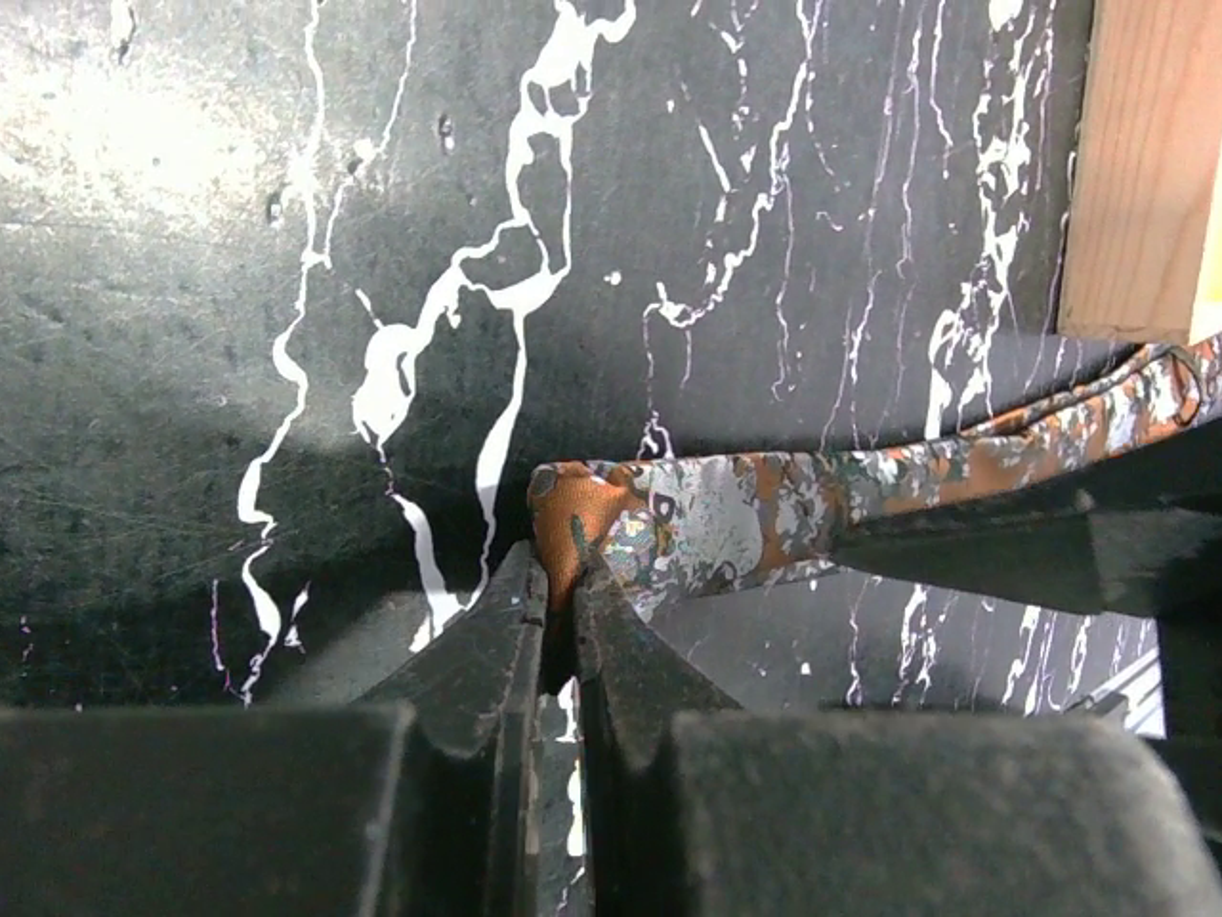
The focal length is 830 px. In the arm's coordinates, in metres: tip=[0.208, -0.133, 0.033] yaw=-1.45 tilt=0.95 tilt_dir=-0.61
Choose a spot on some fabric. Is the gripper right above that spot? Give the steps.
Fabric: at (715, 524)
Spot straight below the gripper: (487, 537)
Error right in the picture ≈ 0.046 m
Error up in the picture ≈ -0.003 m
Picture right, in the arm's axes = (cos(yaw), sin(yaw)) = (cos(-1.45), sin(-1.45)) = (0.121, -0.993)
Picture up, in the arm's axes = (-sin(yaw), cos(yaw)) = (0.993, 0.121)
Move = error right × picture right + error up × picture up = 0.046 × (0.121, -0.993) + (-0.003) × (0.993, 0.121) = (0.003, -0.046) m
Goal = tip + move = (0.208, -0.133) + (0.003, -0.046) = (0.211, -0.179) m
Distance to move = √(0.003² + (-0.046)²) = 0.046 m
Lined up (within 0.02 m)? 0.046 ≥ 0.02, so no
